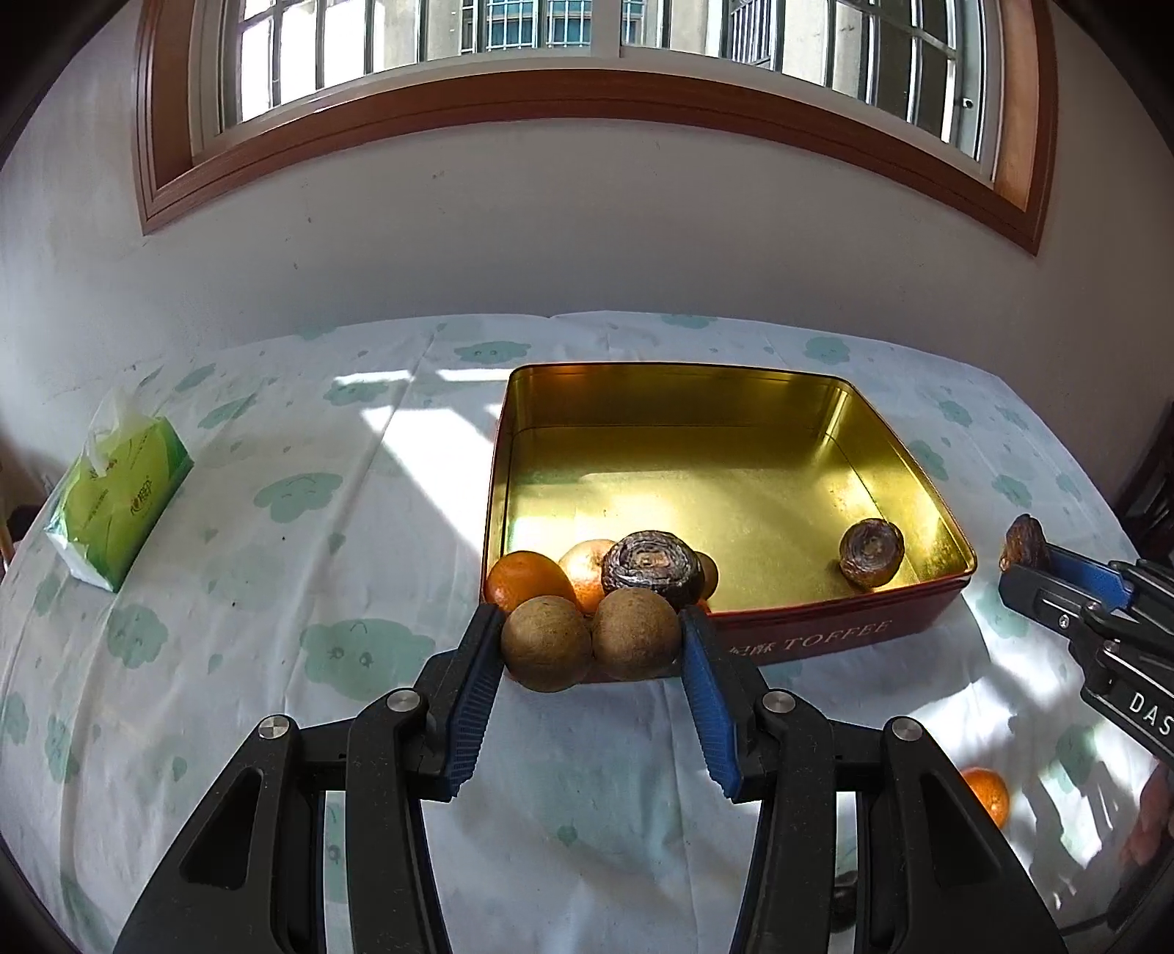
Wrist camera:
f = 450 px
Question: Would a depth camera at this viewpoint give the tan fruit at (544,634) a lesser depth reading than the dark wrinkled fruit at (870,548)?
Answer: yes

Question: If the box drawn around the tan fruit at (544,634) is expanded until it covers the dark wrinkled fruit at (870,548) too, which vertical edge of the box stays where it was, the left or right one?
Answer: left

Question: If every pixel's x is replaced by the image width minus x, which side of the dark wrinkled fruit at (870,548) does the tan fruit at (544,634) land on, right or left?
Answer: right

